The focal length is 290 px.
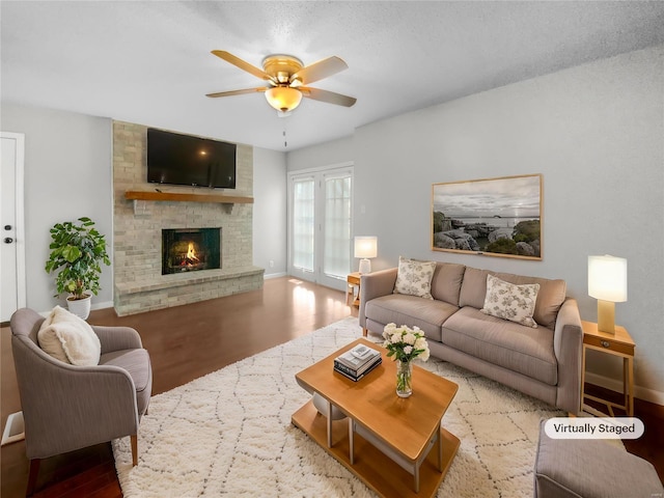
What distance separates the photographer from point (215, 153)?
5027 millimetres

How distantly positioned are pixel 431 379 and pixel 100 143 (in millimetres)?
5093

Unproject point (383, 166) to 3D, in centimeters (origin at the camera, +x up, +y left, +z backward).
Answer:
(119, -74, -419)

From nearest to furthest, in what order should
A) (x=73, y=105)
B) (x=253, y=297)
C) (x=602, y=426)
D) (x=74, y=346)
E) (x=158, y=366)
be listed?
(x=74, y=346) → (x=602, y=426) → (x=158, y=366) → (x=73, y=105) → (x=253, y=297)

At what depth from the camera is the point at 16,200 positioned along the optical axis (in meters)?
3.57

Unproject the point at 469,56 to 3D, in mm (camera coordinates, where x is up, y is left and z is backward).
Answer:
(1625, -1161, -2449)

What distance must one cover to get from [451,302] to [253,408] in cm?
219

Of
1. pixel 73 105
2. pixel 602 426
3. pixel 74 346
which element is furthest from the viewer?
pixel 73 105

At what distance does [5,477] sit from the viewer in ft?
5.09

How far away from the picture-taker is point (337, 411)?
5.87 ft

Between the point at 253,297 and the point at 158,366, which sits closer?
the point at 158,366

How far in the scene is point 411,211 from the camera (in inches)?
154

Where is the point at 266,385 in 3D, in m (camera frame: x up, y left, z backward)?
(-1.12, 0.54, -2.38)

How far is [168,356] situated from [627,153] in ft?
14.6

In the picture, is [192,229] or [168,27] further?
[192,229]

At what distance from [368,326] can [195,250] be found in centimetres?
350

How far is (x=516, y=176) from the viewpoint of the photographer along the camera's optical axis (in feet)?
9.70

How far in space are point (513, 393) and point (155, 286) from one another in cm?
445

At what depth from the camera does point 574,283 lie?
2.68m

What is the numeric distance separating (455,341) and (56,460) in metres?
2.80

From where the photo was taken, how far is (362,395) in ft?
5.43

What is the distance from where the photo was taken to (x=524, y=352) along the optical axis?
83.4 inches

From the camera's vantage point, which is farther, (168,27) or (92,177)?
(92,177)
